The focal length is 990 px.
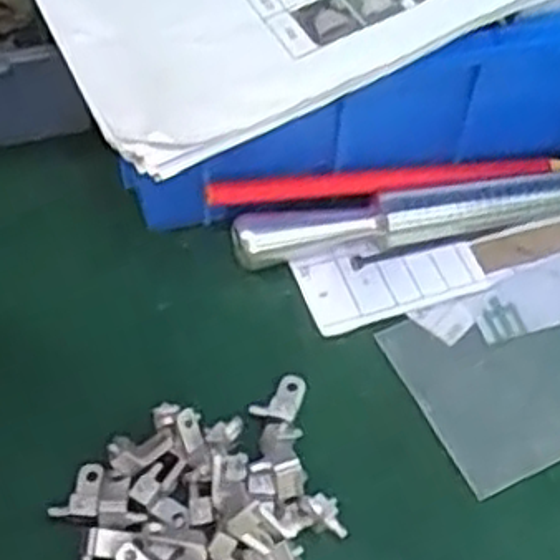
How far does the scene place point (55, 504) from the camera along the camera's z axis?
0.351 meters

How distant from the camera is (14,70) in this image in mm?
411

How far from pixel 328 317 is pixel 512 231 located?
9.2cm

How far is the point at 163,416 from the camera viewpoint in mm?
357

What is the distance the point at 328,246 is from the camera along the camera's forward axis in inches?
16.28

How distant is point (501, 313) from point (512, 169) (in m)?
0.066

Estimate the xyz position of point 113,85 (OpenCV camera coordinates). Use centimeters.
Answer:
(-5.5, -6.4, 34.4)

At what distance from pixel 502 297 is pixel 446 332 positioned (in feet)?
0.100

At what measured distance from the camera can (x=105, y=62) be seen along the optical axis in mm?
352

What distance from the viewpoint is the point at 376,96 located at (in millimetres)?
384

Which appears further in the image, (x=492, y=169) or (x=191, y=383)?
(x=492, y=169)

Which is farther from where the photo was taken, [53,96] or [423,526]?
[53,96]

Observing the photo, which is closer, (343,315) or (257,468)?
(257,468)

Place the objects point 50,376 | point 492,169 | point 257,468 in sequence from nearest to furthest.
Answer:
point 257,468 < point 50,376 < point 492,169

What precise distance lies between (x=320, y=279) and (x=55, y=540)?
149 millimetres

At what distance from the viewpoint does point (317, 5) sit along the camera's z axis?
357 millimetres

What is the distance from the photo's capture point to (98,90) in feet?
1.126

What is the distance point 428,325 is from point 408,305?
0.039 feet

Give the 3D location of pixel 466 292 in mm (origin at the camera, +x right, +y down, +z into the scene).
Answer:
(77, 5, 411)

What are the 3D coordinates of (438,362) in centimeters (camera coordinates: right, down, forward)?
(6.3, 3.3, 39.2)

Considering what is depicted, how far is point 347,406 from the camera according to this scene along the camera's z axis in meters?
0.381

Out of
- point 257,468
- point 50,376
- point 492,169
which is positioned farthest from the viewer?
point 492,169

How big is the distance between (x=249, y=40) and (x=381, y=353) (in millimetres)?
128
